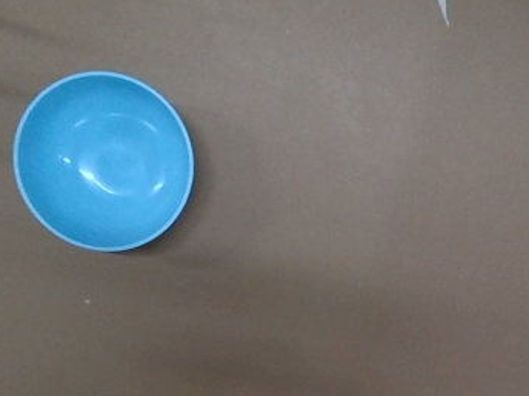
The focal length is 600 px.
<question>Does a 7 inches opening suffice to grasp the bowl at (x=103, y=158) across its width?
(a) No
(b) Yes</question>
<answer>b</answer>
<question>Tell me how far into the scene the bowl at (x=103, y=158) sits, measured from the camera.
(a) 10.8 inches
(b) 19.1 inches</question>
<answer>b</answer>
